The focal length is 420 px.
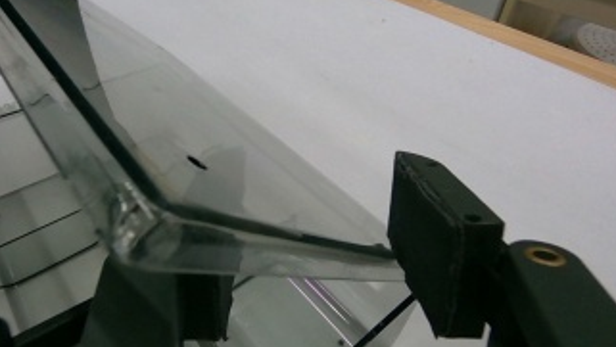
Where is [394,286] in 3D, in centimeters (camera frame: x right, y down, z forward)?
(3.8, 5.0, 19.0)

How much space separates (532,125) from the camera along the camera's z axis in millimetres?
291

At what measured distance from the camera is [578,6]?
1220 millimetres

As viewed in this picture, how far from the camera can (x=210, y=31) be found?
0.365 m

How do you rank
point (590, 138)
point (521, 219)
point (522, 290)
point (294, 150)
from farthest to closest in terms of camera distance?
point (590, 138), point (294, 150), point (521, 219), point (522, 290)

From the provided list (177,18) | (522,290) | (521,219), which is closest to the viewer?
(522,290)

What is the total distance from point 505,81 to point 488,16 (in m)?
1.190

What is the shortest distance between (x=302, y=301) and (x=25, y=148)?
158mm

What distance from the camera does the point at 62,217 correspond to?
0.199 m

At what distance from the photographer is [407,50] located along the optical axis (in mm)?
362

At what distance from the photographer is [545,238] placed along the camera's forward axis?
21.8 centimetres

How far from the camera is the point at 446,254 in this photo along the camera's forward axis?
0.235ft

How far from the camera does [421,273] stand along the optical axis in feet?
0.263

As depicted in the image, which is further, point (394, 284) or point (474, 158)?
point (474, 158)

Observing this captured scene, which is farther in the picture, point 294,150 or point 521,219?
point 294,150

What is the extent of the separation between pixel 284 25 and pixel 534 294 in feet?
1.190

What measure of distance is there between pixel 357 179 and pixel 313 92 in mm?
91

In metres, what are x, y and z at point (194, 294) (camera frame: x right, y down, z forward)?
(-0.018, 0.019, 0.066)

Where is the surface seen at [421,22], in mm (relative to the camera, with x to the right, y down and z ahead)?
(109, -147, 407)

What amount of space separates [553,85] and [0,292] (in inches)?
14.94

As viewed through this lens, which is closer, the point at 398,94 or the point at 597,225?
the point at 597,225

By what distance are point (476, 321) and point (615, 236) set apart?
7.75 inches

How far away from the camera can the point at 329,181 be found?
23.6 centimetres
